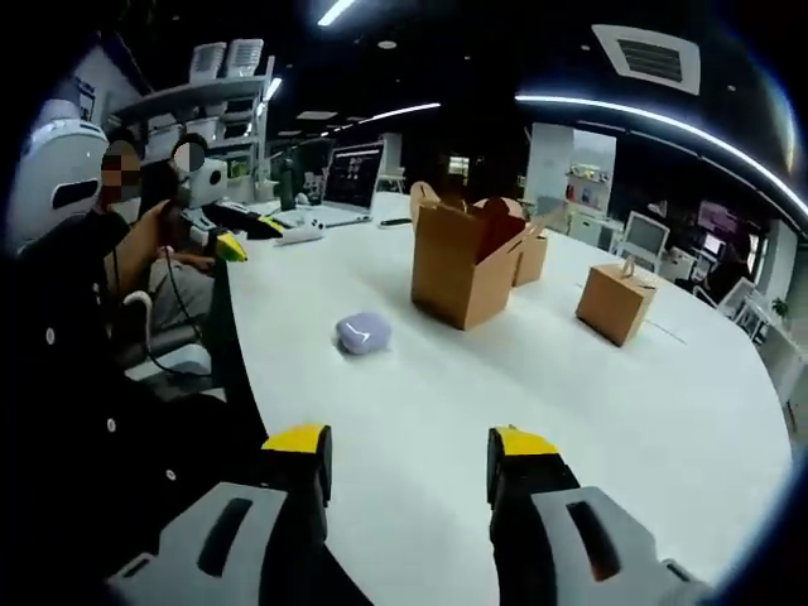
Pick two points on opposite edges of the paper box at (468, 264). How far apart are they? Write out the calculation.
Physical size: about 12.8 cm
Edges: (414, 261), (515, 268)
Size in the image = sqrt((515 - 414)^2 + (268 - 261)^2) = 101 px
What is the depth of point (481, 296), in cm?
30.0
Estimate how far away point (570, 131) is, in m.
3.14
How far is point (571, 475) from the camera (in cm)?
6.2
